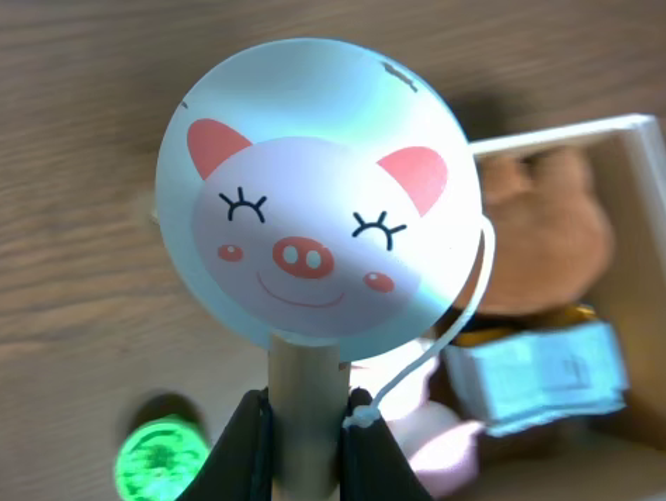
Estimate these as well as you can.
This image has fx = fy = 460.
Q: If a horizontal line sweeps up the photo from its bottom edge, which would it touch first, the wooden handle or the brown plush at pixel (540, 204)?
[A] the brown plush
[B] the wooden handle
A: B
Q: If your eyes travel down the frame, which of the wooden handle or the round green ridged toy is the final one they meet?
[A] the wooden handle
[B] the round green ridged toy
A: B
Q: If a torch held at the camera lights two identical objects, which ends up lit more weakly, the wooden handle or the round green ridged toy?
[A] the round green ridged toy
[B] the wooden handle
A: A
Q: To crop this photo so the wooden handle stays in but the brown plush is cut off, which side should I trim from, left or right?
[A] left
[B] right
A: B
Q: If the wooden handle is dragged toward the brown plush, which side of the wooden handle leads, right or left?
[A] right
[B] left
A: A
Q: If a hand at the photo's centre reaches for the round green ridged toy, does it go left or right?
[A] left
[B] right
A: A
